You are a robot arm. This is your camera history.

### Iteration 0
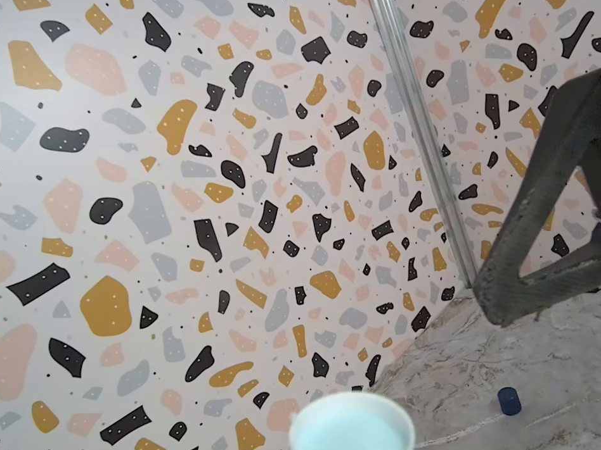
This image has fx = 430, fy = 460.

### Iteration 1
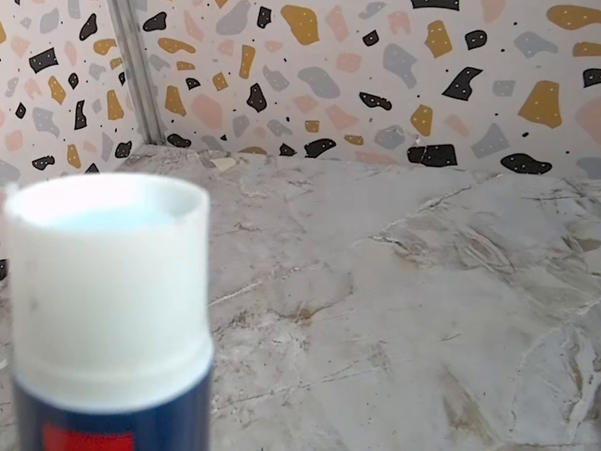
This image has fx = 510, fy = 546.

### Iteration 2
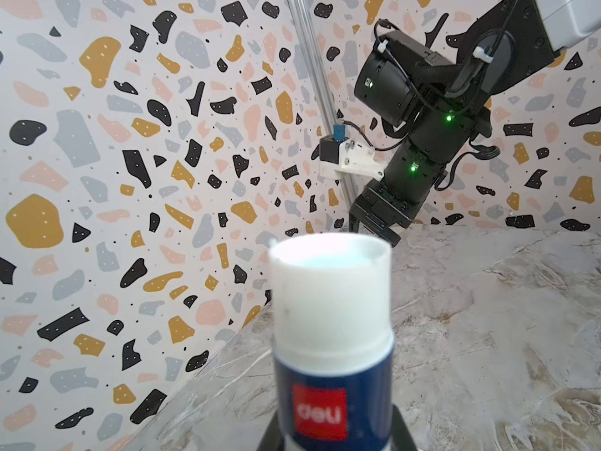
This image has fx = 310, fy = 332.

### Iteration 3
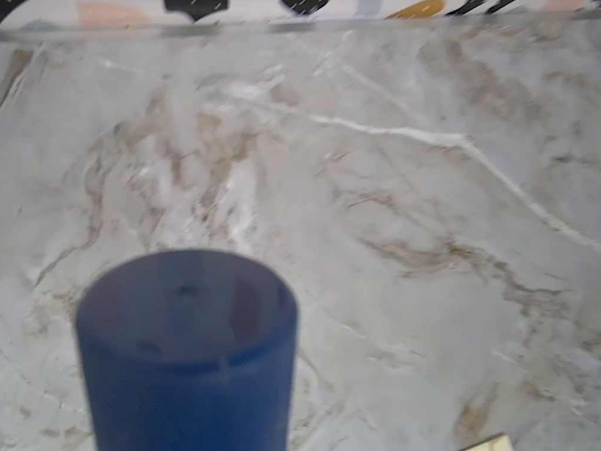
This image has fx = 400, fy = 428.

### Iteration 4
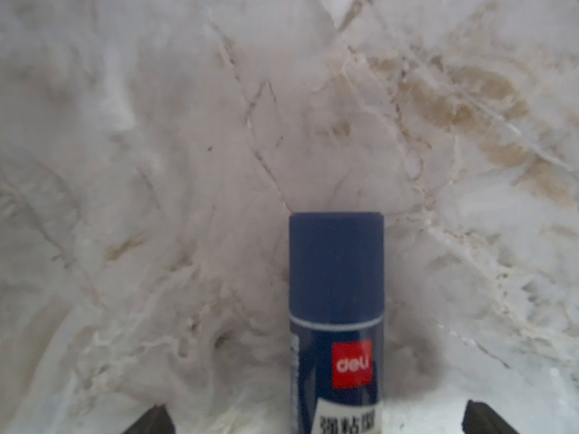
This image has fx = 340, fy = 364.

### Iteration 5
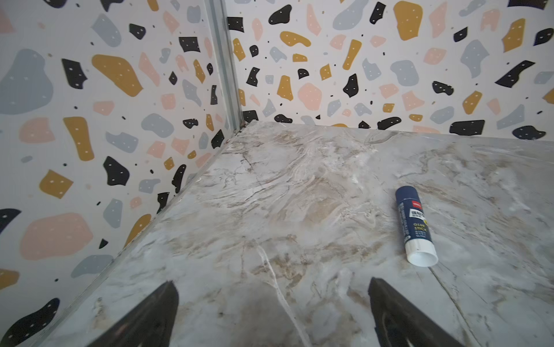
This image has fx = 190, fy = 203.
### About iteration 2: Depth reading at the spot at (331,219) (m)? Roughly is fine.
0.88 meters from the camera.

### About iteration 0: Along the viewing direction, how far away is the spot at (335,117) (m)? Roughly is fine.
The camera is 0.75 meters from the spot at (335,117).

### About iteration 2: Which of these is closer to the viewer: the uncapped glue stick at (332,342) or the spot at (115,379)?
The uncapped glue stick at (332,342) is closest.

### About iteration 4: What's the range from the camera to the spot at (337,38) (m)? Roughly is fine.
Approximately 0.10 meters.

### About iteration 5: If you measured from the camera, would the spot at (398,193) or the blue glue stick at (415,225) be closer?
Should be the blue glue stick at (415,225).

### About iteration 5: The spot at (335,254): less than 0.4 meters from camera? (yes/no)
Yes.

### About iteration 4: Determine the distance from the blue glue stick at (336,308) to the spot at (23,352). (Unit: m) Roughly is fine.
I'd say 0.10 meters.

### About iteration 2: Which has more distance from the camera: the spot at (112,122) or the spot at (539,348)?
The more distant is the spot at (112,122).

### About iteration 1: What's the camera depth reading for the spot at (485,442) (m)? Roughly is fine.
Its depth is about 0.43 meters.

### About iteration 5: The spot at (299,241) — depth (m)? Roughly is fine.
Maybe 0.23 meters.

